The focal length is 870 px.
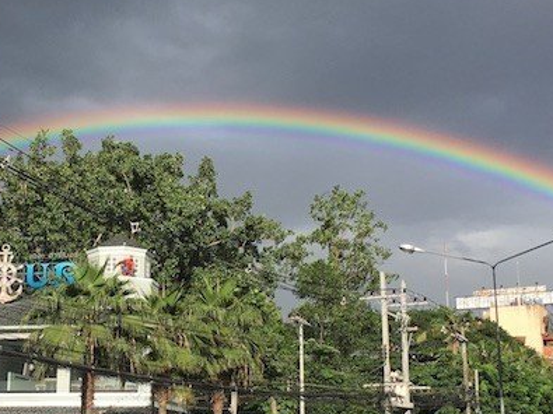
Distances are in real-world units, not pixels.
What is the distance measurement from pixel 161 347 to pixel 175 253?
28.3 m

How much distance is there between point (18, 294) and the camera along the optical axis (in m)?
51.2

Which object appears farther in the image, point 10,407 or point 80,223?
point 80,223

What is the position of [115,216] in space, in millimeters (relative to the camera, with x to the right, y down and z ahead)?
(-11511, 648, 61825)

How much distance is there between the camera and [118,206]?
2463 inches

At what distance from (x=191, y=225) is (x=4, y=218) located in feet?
54.2

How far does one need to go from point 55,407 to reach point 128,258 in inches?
405

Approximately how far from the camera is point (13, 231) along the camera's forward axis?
6548 centimetres

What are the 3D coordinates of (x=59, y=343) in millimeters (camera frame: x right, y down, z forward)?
(-8210, 5177, 32358)

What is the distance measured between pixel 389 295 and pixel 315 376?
41.8 feet

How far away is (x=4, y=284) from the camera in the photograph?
5127 cm

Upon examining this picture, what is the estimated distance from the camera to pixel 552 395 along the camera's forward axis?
72593 millimetres

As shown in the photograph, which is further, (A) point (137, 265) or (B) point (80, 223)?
(B) point (80, 223)

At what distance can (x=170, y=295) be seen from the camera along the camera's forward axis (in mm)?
38644

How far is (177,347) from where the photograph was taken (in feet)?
118

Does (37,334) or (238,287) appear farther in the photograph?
(238,287)

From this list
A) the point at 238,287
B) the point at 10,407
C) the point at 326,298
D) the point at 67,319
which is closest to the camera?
the point at 67,319

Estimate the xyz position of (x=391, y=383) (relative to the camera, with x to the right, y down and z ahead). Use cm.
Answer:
(566, 882, 4402)

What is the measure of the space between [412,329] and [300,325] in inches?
375

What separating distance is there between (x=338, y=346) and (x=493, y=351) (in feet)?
59.6

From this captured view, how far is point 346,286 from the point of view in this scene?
75320 millimetres

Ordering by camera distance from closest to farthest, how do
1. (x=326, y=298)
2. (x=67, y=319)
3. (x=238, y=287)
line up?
1. (x=67, y=319)
2. (x=238, y=287)
3. (x=326, y=298)

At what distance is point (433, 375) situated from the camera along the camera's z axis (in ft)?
218
